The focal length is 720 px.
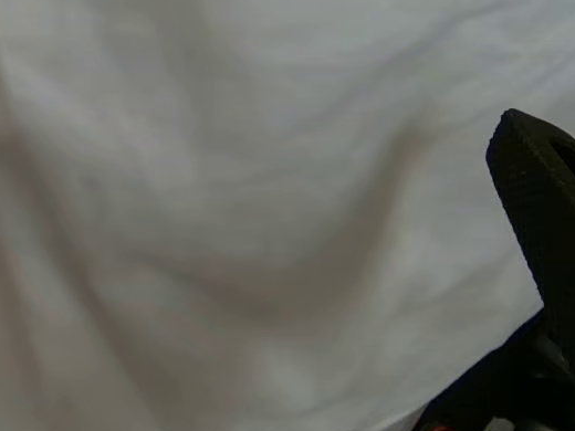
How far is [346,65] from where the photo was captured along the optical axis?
19.2 cm

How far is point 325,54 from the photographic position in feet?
0.622

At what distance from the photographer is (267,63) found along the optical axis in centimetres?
18.3

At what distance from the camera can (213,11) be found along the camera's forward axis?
17.0cm
